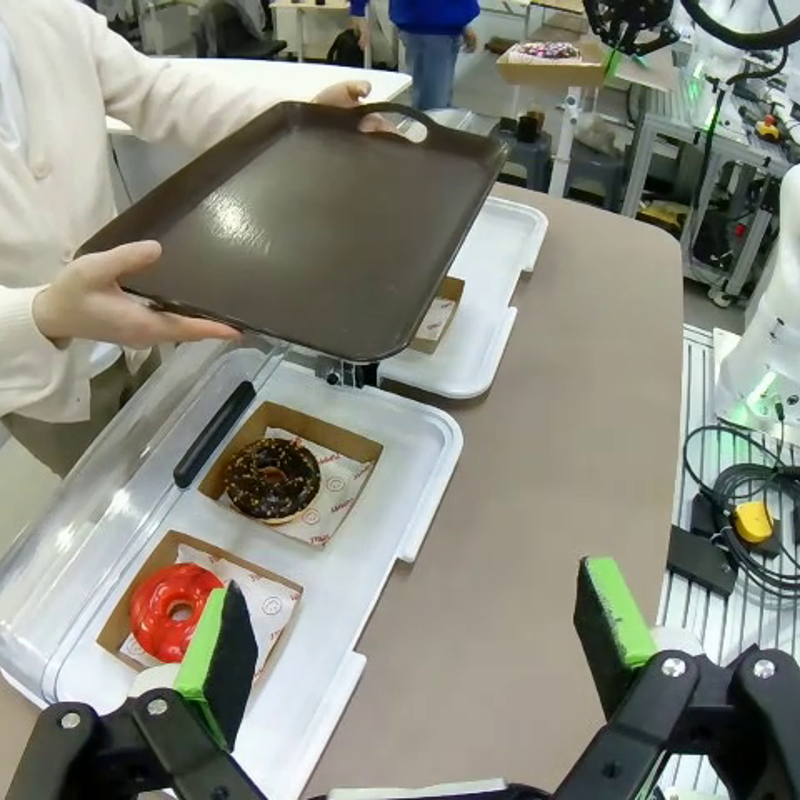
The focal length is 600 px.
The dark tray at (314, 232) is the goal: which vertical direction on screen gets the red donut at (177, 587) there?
Up
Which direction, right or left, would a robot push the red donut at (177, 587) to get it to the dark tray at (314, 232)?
Right
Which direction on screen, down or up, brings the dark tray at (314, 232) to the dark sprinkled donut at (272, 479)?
Down
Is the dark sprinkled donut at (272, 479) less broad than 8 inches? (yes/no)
Yes
